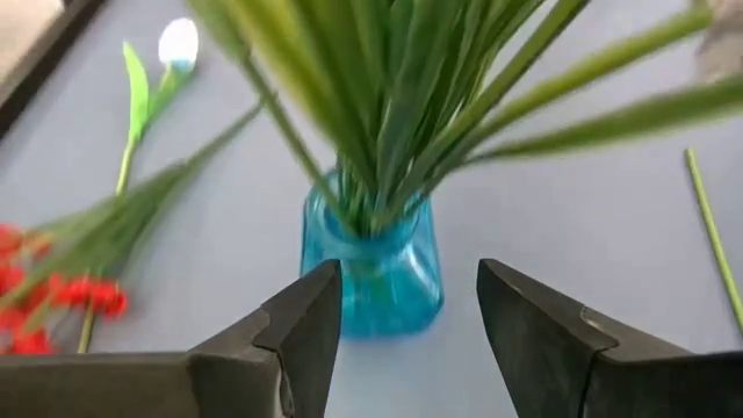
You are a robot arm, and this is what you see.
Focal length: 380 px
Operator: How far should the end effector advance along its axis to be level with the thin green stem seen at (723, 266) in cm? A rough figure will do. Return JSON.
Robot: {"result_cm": 14}
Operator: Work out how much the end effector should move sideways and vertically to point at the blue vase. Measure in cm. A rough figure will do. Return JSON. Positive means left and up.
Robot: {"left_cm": 0, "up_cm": -4}
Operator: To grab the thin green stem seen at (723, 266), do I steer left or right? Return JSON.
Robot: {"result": "right"}
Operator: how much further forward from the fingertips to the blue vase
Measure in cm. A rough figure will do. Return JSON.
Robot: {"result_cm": 5}
